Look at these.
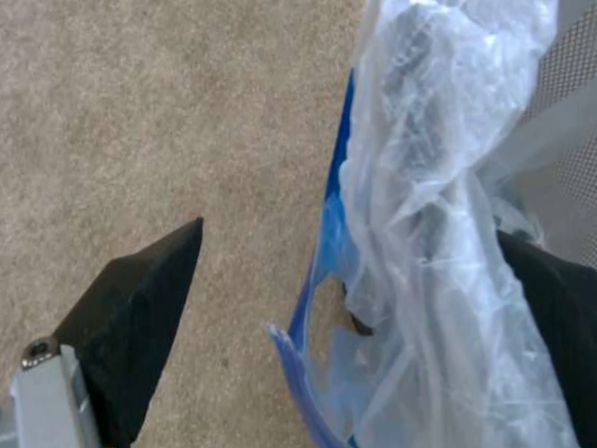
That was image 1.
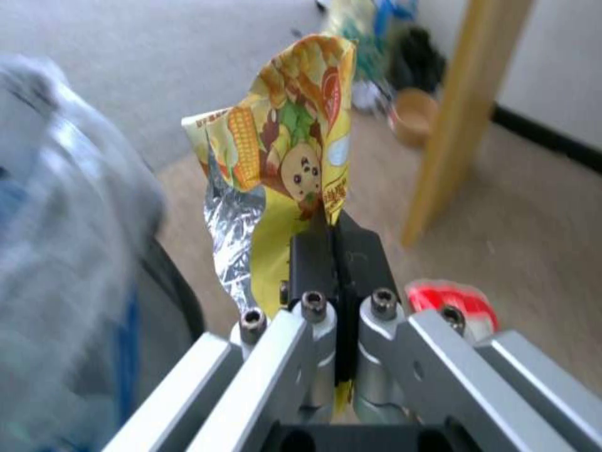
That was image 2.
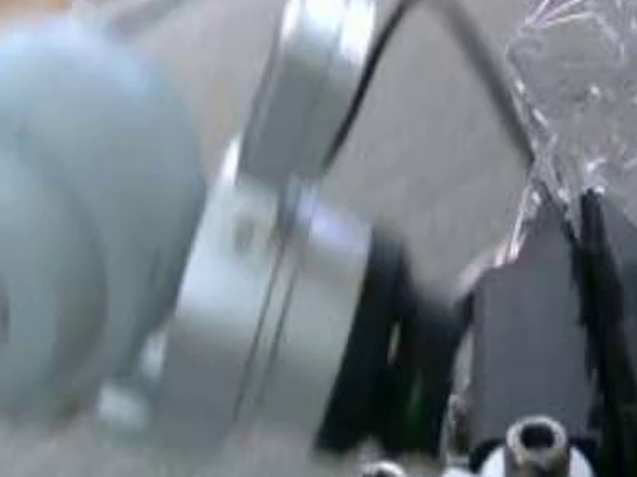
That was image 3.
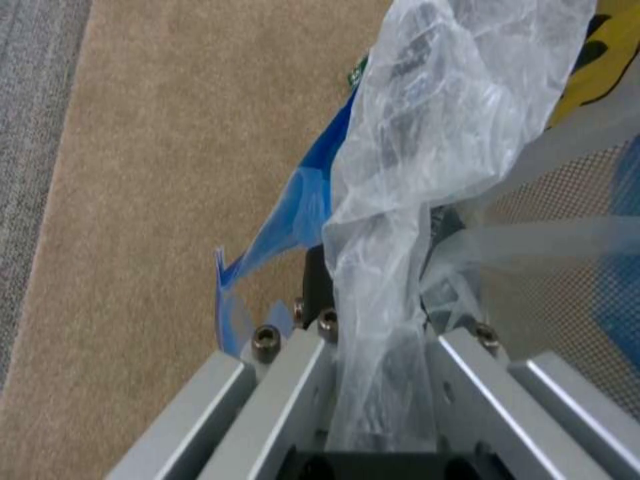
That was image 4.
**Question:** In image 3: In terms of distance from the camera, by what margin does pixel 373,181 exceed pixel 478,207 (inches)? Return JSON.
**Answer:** {"estimate_in": 7.5}

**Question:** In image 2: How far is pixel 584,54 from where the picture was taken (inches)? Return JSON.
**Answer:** {"estimate_in": 33.2}

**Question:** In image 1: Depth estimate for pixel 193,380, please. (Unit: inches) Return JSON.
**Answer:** {"estimate_in": 13.0}

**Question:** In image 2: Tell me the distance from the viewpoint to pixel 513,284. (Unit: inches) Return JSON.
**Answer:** {"estimate_in": 23.9}

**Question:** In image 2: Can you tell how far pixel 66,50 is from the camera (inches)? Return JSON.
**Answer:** {"estimate_in": 44.1}

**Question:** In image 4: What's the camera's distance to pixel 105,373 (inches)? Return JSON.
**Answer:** {"estimate_in": 14.0}

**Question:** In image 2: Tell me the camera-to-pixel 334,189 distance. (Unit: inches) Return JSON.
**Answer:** {"estimate_in": 4.8}

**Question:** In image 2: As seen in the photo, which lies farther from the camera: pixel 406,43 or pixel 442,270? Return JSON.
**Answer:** {"estimate": "pixel 406,43"}

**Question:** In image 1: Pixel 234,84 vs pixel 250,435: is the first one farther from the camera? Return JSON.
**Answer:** {"estimate": true}

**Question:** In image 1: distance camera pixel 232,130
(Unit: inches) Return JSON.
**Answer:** {"estimate_in": 14.5}

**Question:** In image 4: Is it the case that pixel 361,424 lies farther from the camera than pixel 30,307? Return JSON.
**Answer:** {"estimate": false}

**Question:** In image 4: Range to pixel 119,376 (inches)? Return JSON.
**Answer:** {"estimate_in": 14.0}

